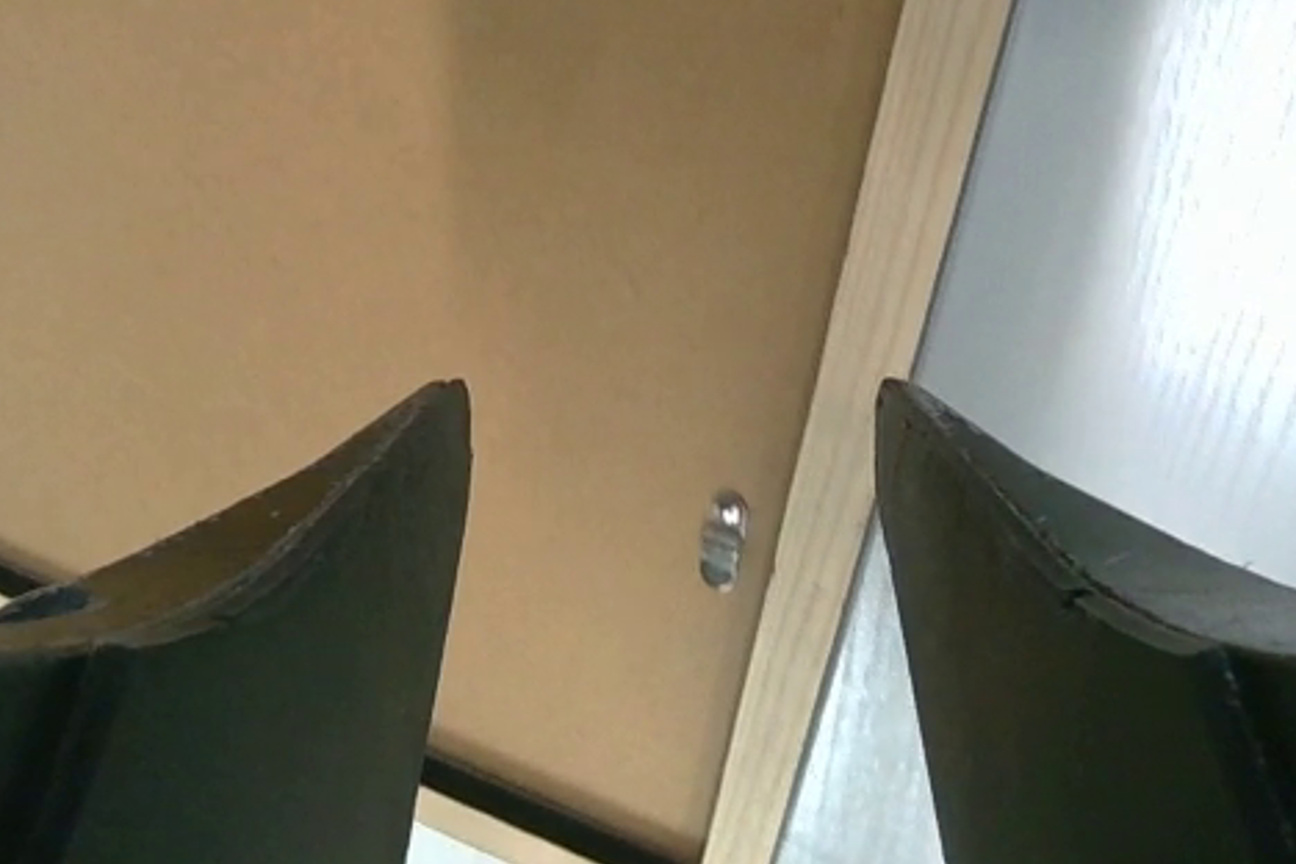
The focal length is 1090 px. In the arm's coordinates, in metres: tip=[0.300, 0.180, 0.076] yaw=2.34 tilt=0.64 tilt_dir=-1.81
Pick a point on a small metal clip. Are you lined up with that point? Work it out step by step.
Small metal clip: at (724, 538)
Spot straight below the gripper: (777, 281)
Gap right in the picture ~ -0.010 m
Gap up in the picture ~ -0.058 m
Picture right, in the arm's axes = (cos(yaw), sin(yaw)) = (cos(2.34), sin(2.34)) = (-0.696, 0.718)
Picture up, in the arm's axes = (-sin(yaw), cos(yaw)) = (-0.718, -0.696)
Move = gap right * picture right + gap up * picture up = -0.010 * (-0.696, 0.718) + (-0.058) * (-0.718, -0.696) = (0.049, 0.033) m
Target = tip + move = (0.300, 0.180) + (0.049, 0.033) = (0.349, 0.213) m
Distance to move = sqrt(0.049**2 + 0.033**2) = 0.059 m
Lined up (within 0.02 m)? 0.059 >= 0.02, so no
